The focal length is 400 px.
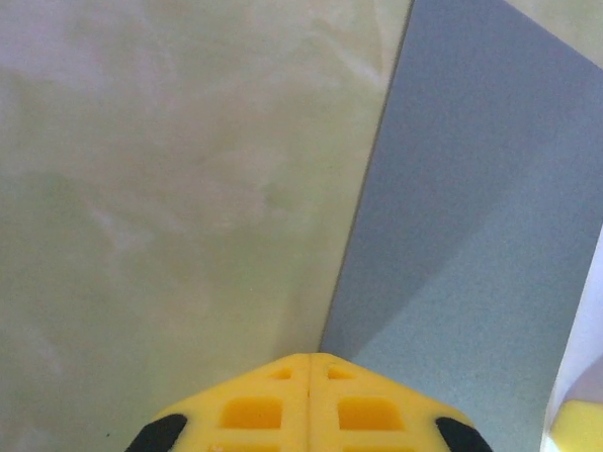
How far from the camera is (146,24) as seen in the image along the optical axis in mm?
76

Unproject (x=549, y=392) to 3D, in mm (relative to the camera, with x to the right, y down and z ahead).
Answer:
(82, 55, 129)

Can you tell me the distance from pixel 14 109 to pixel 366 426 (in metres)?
0.085

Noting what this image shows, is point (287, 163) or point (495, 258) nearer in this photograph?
point (287, 163)

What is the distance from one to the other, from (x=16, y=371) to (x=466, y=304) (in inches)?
4.21

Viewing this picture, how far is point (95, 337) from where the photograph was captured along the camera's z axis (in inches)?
3.01

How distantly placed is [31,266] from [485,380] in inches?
4.72

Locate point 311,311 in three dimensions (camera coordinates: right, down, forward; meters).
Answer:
(0.002, 0.020, 0.094)

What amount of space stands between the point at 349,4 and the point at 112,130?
0.061 meters

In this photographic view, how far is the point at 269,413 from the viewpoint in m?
0.072

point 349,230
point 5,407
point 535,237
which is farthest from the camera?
point 535,237

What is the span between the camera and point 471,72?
108mm

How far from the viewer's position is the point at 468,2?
107 millimetres

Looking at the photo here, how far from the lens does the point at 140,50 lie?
7.6cm

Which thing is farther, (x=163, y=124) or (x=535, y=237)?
(x=535, y=237)

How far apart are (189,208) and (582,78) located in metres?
0.130

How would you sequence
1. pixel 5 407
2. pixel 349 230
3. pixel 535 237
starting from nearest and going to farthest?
pixel 5 407, pixel 349 230, pixel 535 237

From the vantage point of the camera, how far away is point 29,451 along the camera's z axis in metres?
0.073

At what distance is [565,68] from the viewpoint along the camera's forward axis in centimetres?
12.3

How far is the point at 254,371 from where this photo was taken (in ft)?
0.267

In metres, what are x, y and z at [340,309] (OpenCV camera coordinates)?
(0.010, 0.020, 0.097)

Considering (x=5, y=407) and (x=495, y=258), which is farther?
(x=495, y=258)
